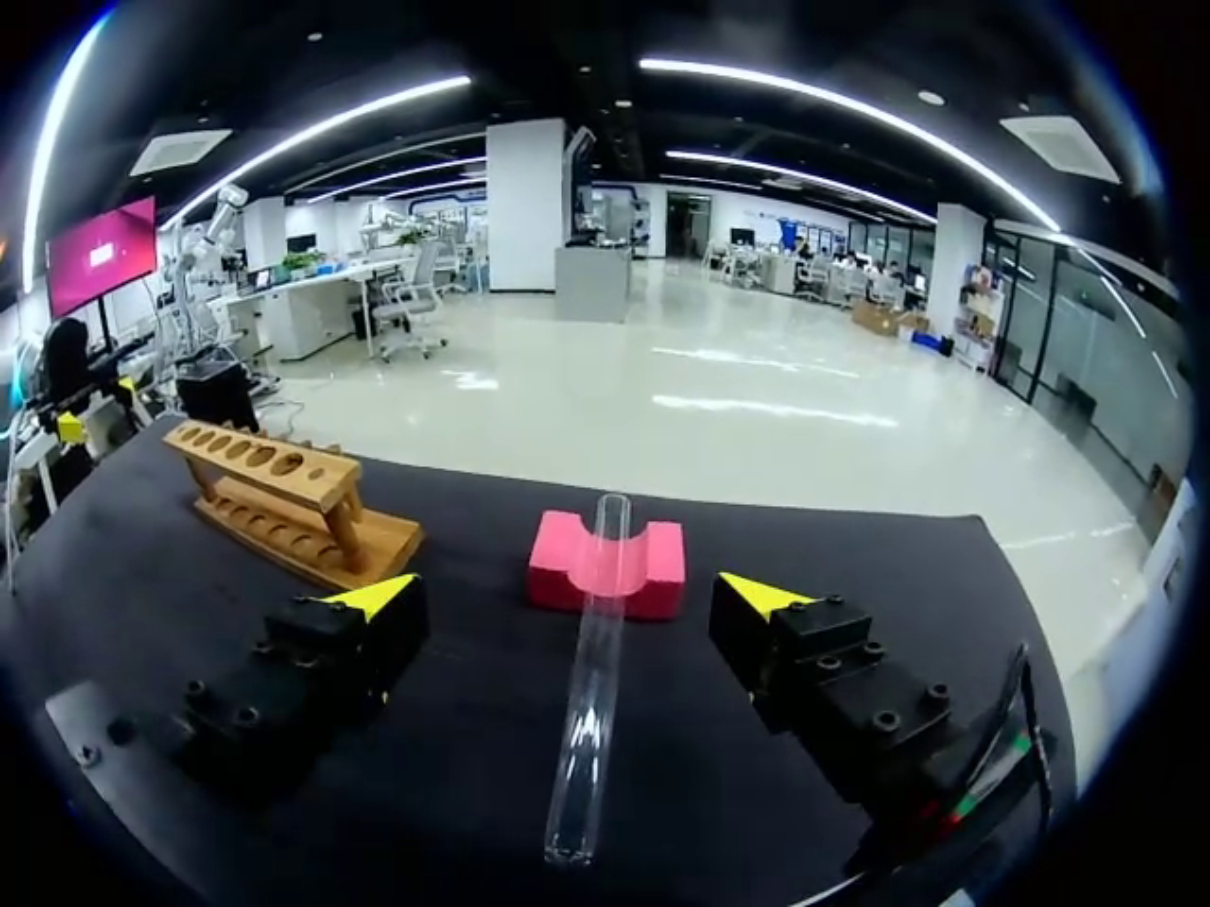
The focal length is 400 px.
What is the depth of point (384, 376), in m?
2.55
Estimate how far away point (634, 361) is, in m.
2.83
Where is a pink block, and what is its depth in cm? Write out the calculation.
Location: (564, 575)
Edges: (529, 558), (685, 573)
Size in the image = √((685 − 529)² + (573 − 558)²) = 157 px
Actual size ≈ 8.0 cm
Depth = focal length × actual size ÷ size in the image = 400 × 8.0 ÷ 157 = 20.4 cm
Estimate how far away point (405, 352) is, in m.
2.98
